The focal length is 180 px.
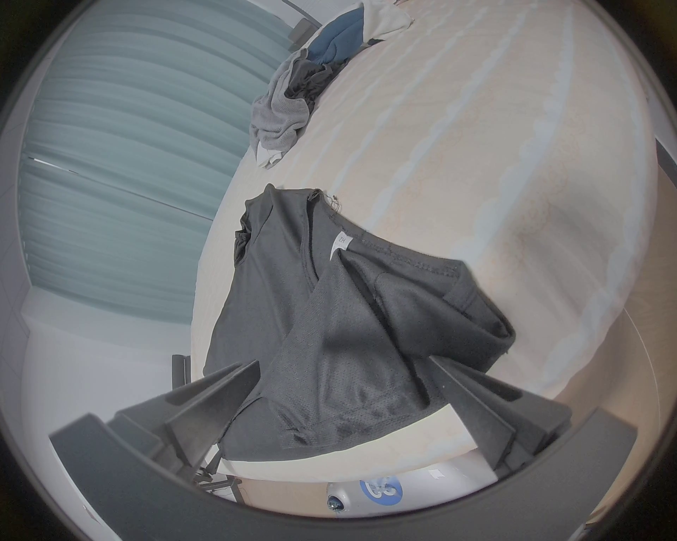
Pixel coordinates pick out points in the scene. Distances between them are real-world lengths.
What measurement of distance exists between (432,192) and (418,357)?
105mm

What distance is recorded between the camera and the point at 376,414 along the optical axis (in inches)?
3.75

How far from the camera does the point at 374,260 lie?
13.1cm

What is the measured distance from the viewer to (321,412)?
0.394ft

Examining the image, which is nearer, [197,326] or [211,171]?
[197,326]

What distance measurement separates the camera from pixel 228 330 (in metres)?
0.327

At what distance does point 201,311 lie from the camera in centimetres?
70.4

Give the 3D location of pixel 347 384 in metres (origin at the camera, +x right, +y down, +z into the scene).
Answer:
(0.007, 0.079, 0.114)

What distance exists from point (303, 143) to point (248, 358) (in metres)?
0.374

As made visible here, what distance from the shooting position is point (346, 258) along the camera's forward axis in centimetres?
14.0

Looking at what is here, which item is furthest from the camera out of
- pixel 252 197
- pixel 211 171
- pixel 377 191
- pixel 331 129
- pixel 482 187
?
pixel 211 171

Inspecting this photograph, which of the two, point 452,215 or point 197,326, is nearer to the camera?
point 452,215

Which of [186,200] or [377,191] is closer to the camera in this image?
[377,191]

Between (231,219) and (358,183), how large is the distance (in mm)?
577

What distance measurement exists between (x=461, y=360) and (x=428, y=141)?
157mm

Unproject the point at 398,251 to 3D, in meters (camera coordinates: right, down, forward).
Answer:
(0.041, -0.013, 0.119)

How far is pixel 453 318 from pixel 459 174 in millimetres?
92

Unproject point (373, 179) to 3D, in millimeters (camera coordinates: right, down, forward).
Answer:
(32, -82, 153)

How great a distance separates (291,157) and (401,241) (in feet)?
1.006

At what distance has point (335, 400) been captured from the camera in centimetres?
11.5

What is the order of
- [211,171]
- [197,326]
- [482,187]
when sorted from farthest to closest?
[211,171] → [197,326] → [482,187]

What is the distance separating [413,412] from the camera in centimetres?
8.3

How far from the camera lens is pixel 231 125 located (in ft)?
3.300
